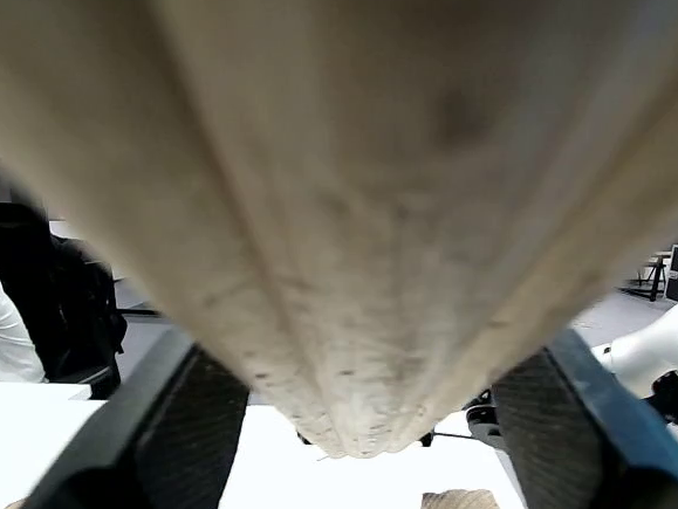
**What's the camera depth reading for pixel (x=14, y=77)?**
1.3 inches

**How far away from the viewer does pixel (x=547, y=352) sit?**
2.3 inches

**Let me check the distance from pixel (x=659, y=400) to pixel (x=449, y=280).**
13.9 inches

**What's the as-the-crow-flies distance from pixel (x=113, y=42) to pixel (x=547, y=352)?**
2.8 inches

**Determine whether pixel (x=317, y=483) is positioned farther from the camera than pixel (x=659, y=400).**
yes

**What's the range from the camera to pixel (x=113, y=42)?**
1.3 inches

